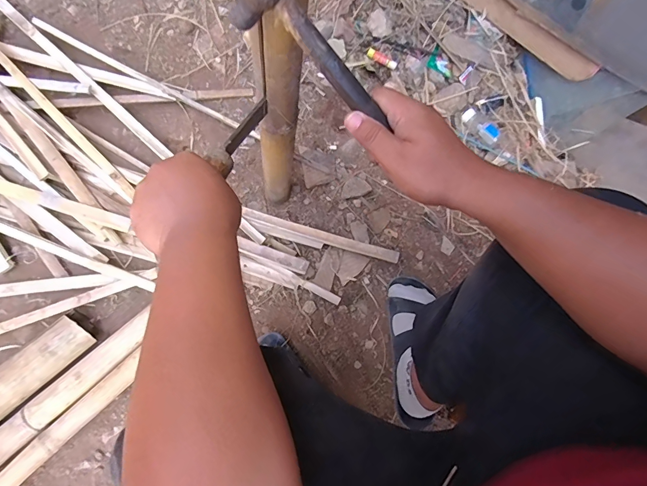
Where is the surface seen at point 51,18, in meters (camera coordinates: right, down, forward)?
(-0.627, -0.518, 0.874)

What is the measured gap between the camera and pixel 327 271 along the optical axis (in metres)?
0.74

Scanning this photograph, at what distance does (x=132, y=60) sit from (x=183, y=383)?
0.91 meters

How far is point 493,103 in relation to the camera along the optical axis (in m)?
0.87

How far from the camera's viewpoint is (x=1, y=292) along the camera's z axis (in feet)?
2.25

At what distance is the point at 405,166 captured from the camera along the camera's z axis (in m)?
0.32

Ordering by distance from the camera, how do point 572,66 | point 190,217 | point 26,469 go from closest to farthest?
point 190,217, point 26,469, point 572,66

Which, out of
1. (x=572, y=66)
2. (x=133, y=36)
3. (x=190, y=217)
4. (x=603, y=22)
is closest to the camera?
(x=190, y=217)

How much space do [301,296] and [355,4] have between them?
27.97 inches

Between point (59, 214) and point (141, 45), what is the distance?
1.492ft

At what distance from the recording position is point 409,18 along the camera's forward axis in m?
0.89

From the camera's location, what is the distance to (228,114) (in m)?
0.85

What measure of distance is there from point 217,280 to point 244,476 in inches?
4.84

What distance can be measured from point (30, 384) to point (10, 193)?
340mm

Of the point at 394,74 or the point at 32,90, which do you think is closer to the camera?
the point at 32,90

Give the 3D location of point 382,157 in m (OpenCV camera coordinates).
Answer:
(0.049, -0.071, 0.320)

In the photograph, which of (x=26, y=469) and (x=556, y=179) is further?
(x=556, y=179)

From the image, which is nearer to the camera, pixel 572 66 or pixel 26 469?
pixel 26 469

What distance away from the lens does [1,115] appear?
72.0 cm

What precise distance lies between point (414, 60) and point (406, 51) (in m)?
0.03

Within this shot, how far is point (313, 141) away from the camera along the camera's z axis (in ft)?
2.74

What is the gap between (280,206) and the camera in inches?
30.92

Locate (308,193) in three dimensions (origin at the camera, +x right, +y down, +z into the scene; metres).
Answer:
(-0.031, -0.102, 0.799)
